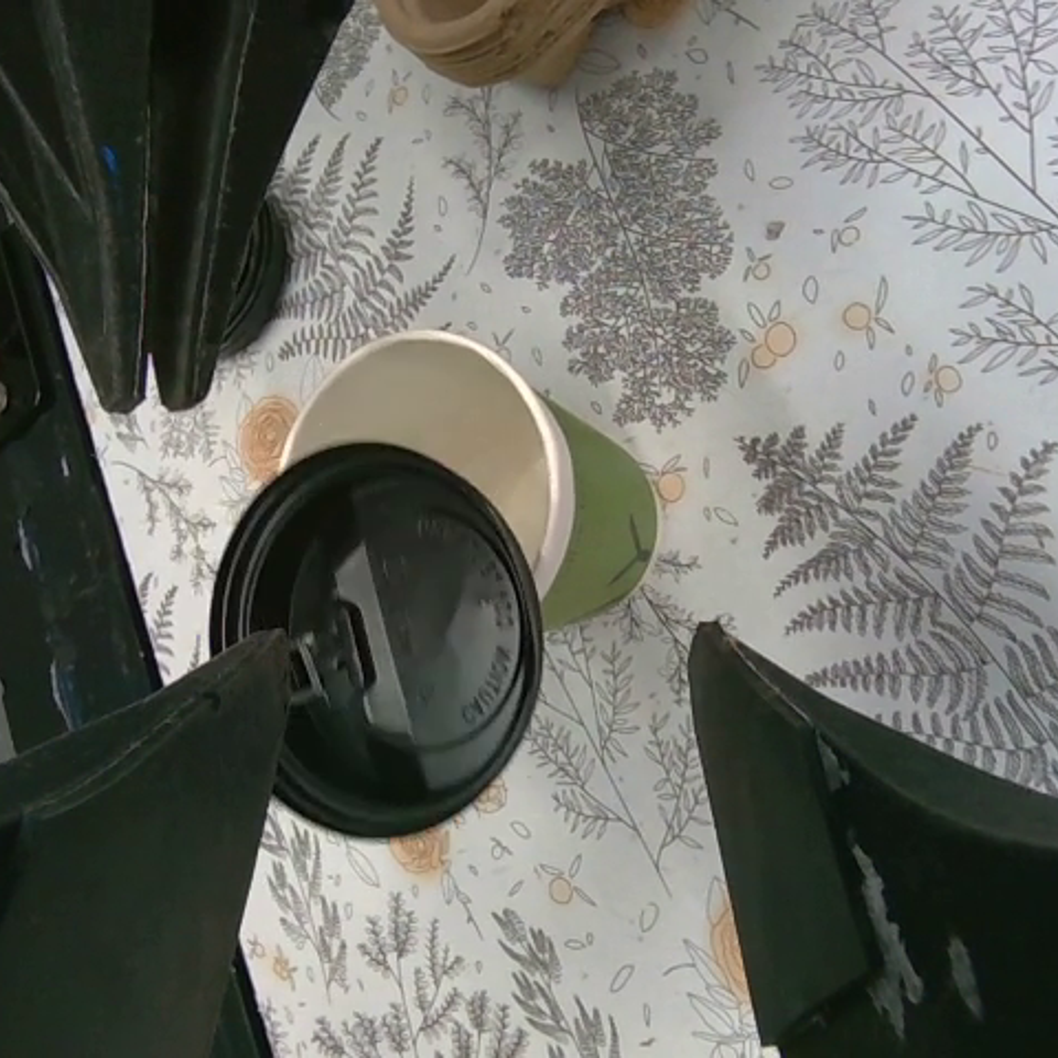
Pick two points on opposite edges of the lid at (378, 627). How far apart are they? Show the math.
Real size ≈ 9.0 cm
Opposite edges: (304, 459), (459, 810)
Size in pixels = √((459 - 304)² + (810 - 459)²) = 384 px
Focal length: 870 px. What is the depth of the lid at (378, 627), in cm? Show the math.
Distance from the camera = focal length · real size / size in pixels = 870 · 9.0 / 384 = 20.4 cm
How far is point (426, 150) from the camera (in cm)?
36.2
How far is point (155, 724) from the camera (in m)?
0.099
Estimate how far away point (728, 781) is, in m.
0.126
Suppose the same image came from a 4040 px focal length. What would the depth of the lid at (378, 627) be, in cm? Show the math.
Distance from the camera = focal length · real size / size in pixels = 4040 · 9.0 / 384 = 94.7 cm
